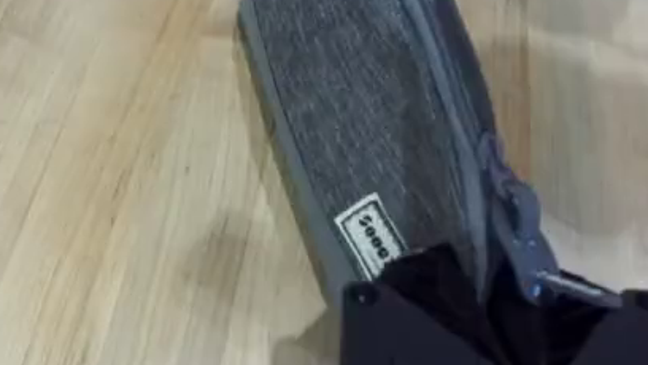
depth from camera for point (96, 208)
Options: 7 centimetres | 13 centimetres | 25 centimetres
25 centimetres
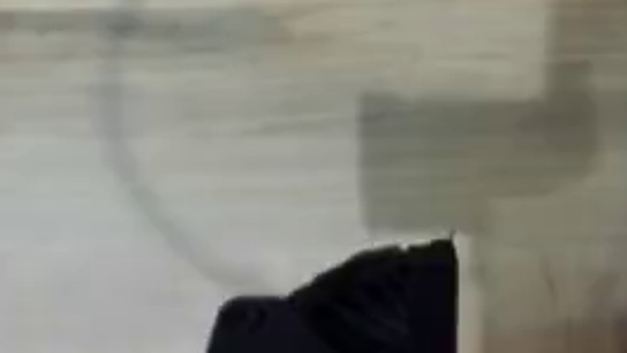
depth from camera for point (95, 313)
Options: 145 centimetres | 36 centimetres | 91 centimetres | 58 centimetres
36 centimetres
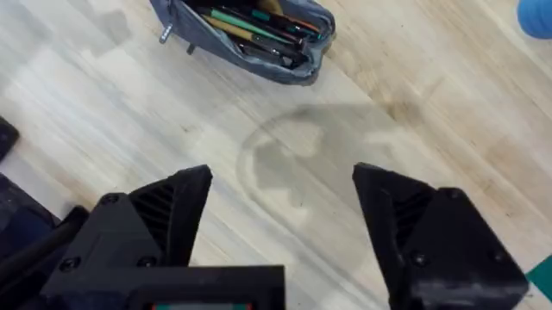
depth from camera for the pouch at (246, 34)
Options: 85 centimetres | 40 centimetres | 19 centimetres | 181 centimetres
40 centimetres
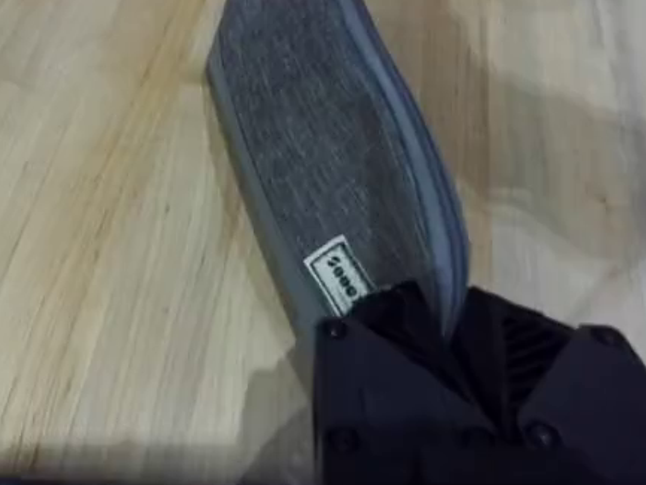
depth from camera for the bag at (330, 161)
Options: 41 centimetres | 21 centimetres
21 centimetres
